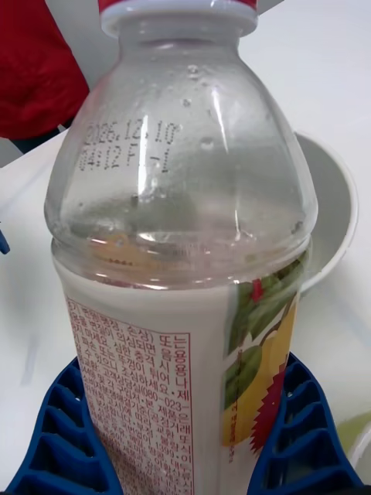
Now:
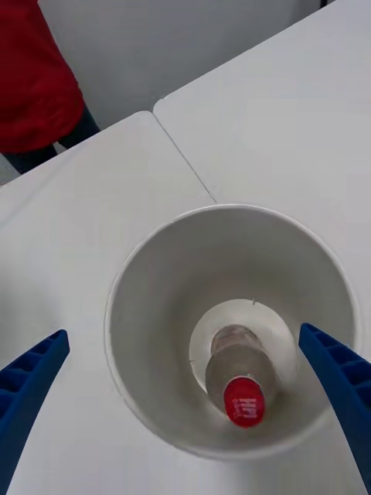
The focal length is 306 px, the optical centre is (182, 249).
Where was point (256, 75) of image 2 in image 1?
[256, 43]
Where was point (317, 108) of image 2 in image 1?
[315, 69]
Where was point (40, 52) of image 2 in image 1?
[47, 32]
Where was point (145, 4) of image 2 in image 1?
out of view
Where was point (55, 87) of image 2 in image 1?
[62, 67]
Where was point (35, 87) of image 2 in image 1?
[44, 67]
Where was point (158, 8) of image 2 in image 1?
out of view
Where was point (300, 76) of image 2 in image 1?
[298, 41]
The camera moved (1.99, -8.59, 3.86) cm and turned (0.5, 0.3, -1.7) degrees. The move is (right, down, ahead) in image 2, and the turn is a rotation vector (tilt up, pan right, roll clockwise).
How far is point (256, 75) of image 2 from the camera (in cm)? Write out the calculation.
Match in image 1: (256, 43)
Lens distortion: too large to triangulate
Estimated depth ≈ 71.0 cm
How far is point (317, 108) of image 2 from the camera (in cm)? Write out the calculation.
Match in image 1: (315, 69)
Lens distortion: too large to triangulate
Estimated depth ≈ 60.9 cm
